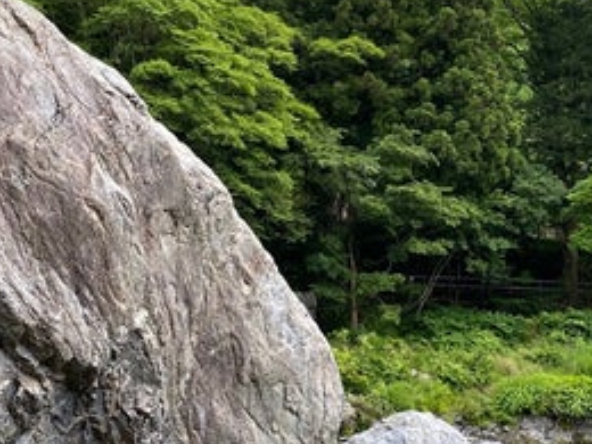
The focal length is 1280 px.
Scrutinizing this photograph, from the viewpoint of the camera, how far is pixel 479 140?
32.8m

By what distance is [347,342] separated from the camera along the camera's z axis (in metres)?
29.0

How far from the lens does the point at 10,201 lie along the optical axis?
617cm

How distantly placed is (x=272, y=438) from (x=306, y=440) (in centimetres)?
32

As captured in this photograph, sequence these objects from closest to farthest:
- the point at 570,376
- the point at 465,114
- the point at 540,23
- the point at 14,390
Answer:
the point at 14,390, the point at 570,376, the point at 465,114, the point at 540,23

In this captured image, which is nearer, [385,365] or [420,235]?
[385,365]

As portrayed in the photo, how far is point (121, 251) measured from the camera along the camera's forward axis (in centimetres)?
657

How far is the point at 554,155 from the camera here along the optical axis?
3832cm

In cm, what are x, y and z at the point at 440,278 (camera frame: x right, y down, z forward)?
(405, 159, 3548)

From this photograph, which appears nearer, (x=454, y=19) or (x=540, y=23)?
(x=454, y=19)

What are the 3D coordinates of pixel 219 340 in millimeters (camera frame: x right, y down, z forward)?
(-429, 672, 7290)

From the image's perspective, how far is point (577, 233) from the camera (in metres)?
35.1

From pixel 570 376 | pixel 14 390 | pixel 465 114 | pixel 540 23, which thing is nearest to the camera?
pixel 14 390

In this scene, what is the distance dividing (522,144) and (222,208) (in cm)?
3075

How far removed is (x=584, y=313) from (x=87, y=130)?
29.4m

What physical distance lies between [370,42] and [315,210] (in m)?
4.43

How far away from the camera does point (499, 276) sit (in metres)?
36.4

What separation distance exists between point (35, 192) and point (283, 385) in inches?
81.3

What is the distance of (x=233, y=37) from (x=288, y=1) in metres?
6.44

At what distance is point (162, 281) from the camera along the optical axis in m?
6.89

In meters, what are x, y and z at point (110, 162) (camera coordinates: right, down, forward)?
(-0.96, -0.31, 6.78)

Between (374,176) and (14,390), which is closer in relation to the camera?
(14,390)

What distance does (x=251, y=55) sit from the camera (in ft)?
90.5
